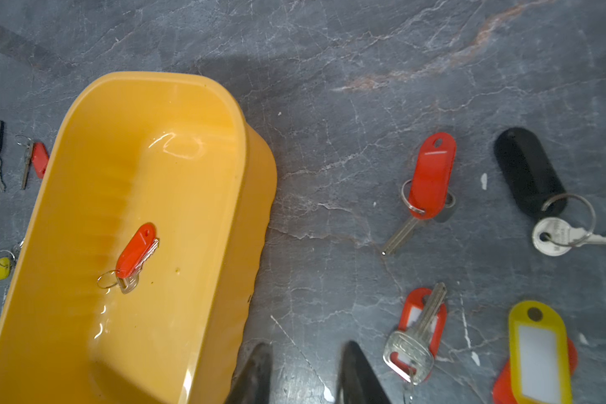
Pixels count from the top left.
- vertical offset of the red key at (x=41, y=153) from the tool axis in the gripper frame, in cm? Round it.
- 2 cm down.
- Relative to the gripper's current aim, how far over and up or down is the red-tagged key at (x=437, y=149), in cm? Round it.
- 7 cm right and 3 cm up.
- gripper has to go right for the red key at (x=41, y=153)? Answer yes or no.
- No.
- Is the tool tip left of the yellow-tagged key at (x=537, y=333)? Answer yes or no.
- Yes.
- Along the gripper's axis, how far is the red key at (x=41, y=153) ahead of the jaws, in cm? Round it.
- ~24 cm.
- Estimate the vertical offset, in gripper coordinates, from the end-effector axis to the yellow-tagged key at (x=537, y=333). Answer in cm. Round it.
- 3 cm down.
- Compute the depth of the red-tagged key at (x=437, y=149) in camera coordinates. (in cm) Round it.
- ~16 cm.
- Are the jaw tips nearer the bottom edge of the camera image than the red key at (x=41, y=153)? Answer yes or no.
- Yes.
